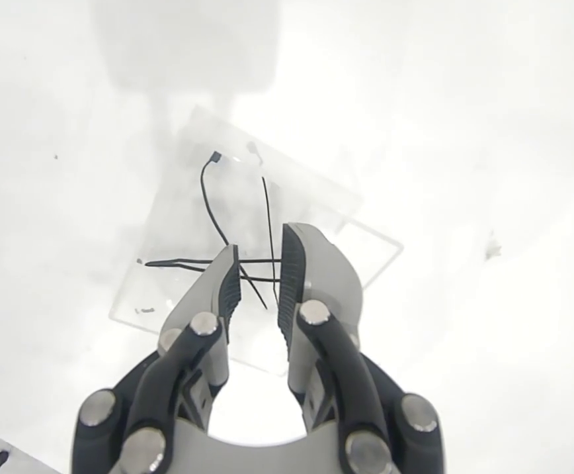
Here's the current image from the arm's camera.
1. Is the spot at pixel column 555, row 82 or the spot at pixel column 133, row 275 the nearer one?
The spot at pixel column 555, row 82.
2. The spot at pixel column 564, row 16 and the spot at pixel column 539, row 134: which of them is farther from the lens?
The spot at pixel column 539, row 134.
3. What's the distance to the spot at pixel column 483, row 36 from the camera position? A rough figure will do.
5 inches.
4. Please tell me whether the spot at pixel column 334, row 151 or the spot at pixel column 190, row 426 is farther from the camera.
The spot at pixel column 334, row 151.
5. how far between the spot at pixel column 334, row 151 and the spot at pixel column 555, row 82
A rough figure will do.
4 inches.
